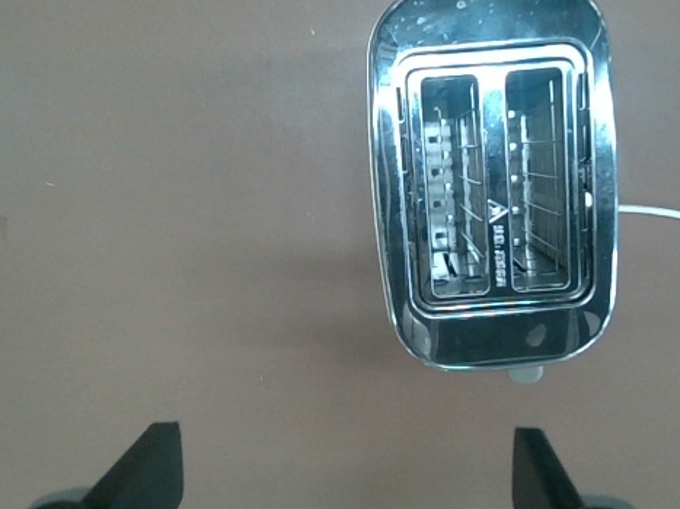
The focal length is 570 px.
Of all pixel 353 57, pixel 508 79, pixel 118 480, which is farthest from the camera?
pixel 353 57

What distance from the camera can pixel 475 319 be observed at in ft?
1.192

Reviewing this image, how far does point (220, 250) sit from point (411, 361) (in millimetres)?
217

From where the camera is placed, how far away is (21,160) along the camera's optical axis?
56.4 centimetres

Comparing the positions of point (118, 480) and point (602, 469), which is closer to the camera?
point (118, 480)

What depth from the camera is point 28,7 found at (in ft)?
1.768

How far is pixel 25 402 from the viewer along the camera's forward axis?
608 mm

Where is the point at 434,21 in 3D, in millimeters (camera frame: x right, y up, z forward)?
(57, 142, 334)

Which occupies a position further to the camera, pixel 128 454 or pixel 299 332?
pixel 299 332

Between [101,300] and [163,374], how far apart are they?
9.6 cm

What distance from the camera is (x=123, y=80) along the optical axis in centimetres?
54.2

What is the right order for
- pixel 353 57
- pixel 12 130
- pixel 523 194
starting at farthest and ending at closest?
1. pixel 12 130
2. pixel 353 57
3. pixel 523 194

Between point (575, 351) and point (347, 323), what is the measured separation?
249mm

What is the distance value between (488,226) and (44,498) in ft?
1.838

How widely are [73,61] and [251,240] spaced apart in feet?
0.771

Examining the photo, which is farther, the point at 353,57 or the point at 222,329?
the point at 222,329

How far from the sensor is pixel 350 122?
527 millimetres

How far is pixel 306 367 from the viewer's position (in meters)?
0.574

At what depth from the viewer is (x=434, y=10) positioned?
1.093ft

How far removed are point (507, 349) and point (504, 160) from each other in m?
0.124

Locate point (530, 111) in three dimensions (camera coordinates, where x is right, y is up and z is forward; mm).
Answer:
(138, 104, 394)

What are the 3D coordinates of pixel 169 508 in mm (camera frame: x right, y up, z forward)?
(-44, -66, 151)

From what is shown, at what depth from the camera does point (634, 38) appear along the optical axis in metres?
0.487
